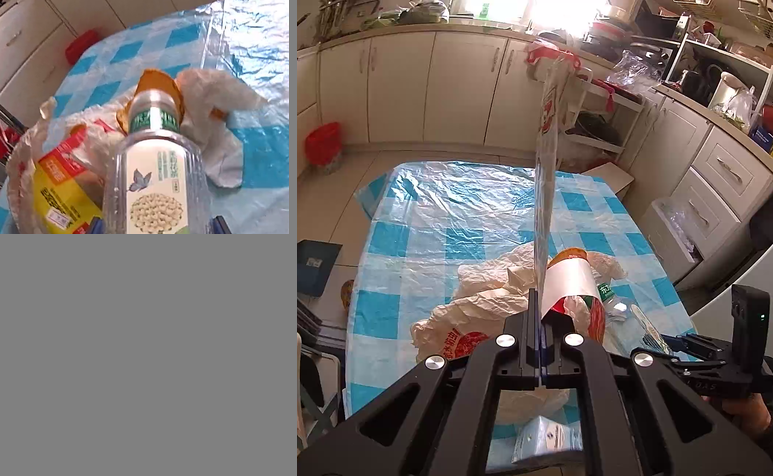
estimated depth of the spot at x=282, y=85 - 20.1cm
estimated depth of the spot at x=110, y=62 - 43.8cm
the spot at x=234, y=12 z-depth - 34.6cm
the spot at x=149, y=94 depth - 18.4cm
